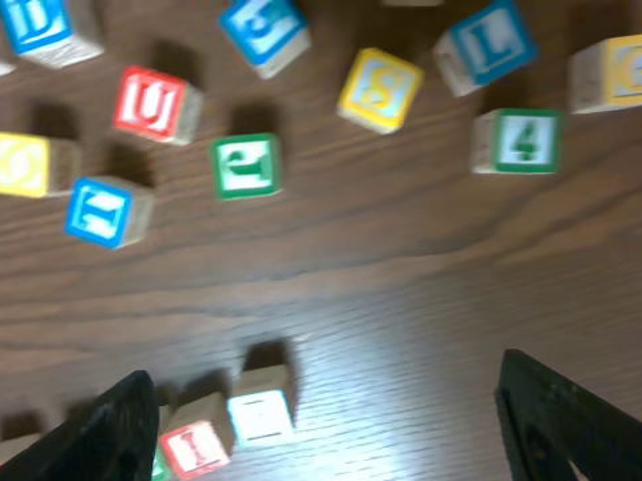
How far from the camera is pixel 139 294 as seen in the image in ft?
0.84

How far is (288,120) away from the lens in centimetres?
23.9

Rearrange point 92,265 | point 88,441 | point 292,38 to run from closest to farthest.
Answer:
point 88,441 < point 292,38 < point 92,265

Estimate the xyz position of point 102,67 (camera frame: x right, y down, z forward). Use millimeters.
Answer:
(-122, -97, 238)

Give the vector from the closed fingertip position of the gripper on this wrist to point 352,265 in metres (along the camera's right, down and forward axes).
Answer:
(0.020, -0.020, 0.156)

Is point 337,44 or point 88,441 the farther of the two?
point 337,44

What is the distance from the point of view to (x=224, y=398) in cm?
26.6

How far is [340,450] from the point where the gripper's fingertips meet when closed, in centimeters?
19.9

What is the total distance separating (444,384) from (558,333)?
0.07 metres

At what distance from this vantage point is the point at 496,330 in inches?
9.97

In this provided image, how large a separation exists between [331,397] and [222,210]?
5.10 inches

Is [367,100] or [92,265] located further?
[92,265]

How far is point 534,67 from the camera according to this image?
23.1cm

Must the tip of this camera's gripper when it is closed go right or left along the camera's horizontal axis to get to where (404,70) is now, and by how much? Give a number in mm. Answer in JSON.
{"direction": "right", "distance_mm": 41}

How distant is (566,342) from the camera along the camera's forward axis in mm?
253

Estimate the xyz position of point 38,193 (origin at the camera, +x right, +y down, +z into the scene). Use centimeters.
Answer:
(-14.6, -2.5, 22.0)

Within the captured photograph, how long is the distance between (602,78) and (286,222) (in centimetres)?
17.1

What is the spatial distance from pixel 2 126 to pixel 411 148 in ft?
0.77

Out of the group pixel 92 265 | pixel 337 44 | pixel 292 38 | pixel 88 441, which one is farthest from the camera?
pixel 92 265

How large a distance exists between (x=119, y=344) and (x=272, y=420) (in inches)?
4.12

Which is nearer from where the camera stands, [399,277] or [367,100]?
[367,100]

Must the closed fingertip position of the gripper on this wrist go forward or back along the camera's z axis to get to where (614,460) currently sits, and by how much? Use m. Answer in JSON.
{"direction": "back", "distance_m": 0.035}

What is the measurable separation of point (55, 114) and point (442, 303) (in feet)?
0.81

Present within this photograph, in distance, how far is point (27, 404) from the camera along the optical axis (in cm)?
27.1

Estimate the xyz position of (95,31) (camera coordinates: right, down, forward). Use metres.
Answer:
(-0.122, -0.113, 0.231)

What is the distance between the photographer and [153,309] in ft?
0.85

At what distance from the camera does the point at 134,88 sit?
0.689 feet
